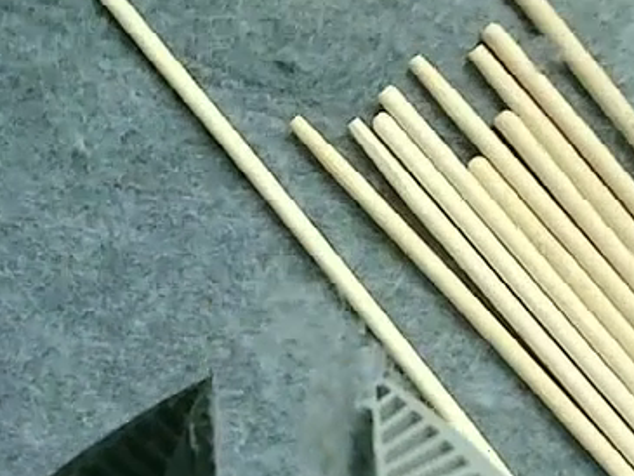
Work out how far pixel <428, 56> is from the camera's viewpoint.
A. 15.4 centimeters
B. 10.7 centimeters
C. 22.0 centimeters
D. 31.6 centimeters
C
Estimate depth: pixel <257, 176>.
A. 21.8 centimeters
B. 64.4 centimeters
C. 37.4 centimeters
A
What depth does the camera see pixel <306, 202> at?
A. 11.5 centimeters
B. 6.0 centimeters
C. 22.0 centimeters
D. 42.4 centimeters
C
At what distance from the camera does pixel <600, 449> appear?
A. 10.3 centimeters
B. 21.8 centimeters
B
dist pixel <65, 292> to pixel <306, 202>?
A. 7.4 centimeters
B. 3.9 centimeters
A
